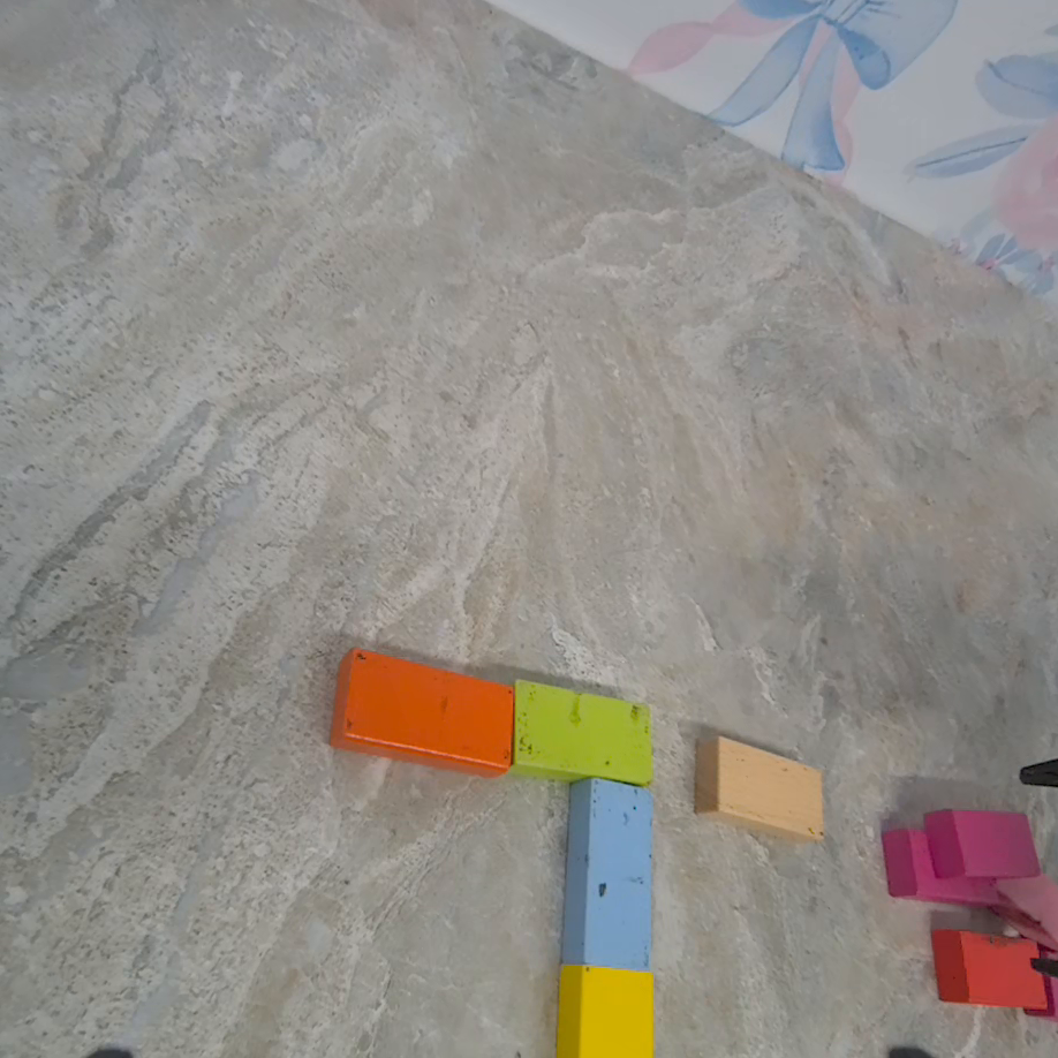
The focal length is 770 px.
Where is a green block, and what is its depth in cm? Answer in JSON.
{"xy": [579, 734], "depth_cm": 28.3}
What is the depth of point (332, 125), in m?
0.33
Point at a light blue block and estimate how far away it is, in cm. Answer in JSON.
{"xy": [610, 811], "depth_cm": 28.0}
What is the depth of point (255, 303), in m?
0.29
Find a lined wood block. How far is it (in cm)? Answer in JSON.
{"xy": [755, 787], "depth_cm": 31.9}
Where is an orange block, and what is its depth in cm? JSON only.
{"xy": [425, 716], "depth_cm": 25.7}
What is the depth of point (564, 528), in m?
0.33
